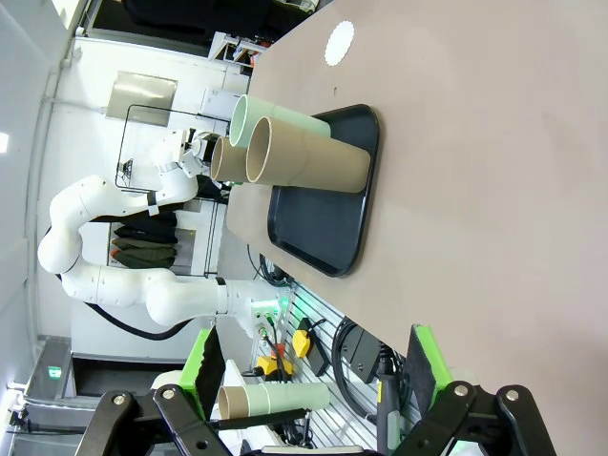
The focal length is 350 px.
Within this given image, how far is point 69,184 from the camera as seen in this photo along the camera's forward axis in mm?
3471

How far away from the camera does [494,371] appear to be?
0.888 feet

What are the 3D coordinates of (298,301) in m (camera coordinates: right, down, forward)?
(-0.016, 0.202, 0.934)

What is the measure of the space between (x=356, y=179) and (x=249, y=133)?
0.589 ft

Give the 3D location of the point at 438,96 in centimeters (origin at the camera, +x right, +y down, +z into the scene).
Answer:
(16.0, -15.7, 37.2)

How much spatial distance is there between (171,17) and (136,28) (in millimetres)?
2149

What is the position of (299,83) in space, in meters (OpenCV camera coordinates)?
(-0.011, -0.326, 0.735)

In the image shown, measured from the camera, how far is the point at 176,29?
227.0 cm

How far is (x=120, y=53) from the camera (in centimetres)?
343.3

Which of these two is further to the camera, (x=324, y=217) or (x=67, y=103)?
(x=67, y=103)

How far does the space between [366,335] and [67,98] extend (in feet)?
14.181

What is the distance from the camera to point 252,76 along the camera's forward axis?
1074 millimetres

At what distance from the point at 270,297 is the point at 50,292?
407.6 centimetres

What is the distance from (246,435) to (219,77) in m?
4.052

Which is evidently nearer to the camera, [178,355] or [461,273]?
[461,273]

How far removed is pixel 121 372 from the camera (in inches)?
155.79

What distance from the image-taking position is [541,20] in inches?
9.48

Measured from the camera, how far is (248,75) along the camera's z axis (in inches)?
161.40

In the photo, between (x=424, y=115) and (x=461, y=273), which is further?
(x=424, y=115)

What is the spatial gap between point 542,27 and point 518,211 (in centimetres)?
19.2

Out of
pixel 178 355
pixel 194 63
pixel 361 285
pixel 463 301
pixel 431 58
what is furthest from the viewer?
pixel 178 355

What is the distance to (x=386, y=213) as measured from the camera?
0.443 metres

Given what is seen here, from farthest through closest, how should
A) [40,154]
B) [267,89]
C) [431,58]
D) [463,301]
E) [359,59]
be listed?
[40,154] → [267,89] → [359,59] → [431,58] → [463,301]
